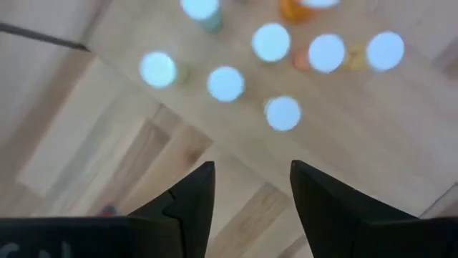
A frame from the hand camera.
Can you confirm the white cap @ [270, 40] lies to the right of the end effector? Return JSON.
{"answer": true}

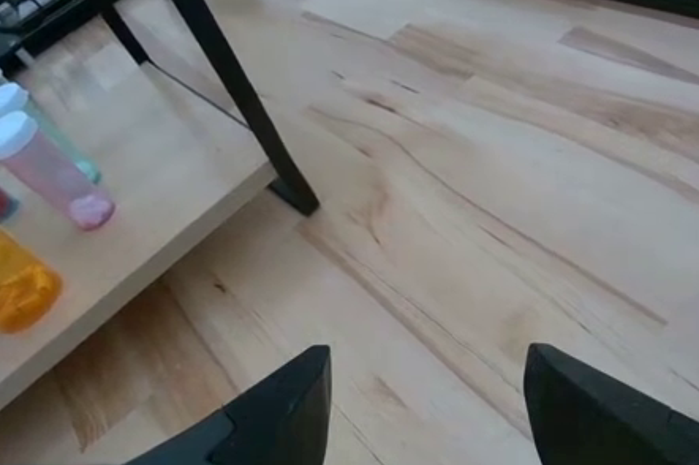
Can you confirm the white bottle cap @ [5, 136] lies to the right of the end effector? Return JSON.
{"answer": false}

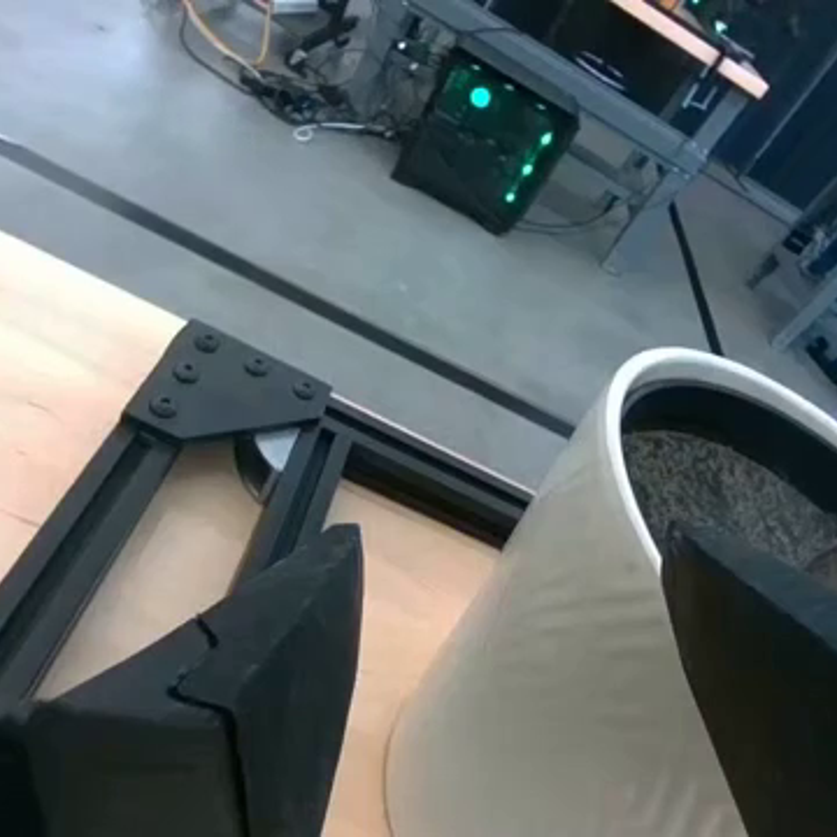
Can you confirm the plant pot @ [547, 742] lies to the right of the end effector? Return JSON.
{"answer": true}

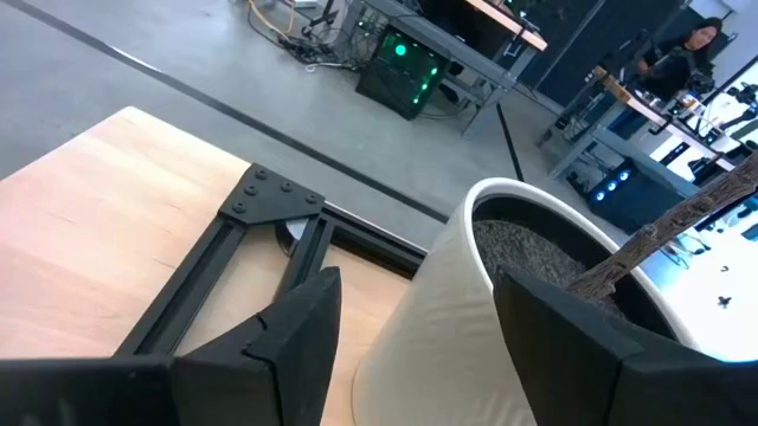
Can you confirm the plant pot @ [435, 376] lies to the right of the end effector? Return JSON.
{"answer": true}

